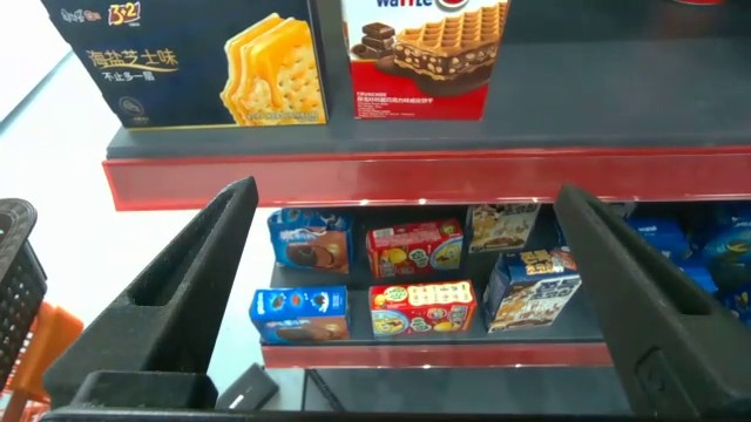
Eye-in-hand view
> Taking the orange box at (x=413, y=308) as the fixed target, in which direction, right or left, must the black basket at (x=21, y=273) travel within the frame?
[A] left [B] right
B
> Judging by depth from the camera, is the black basket at (x=21, y=273) farther or closer than the orange box at (x=413, y=308)?
[A] closer [B] farther
A
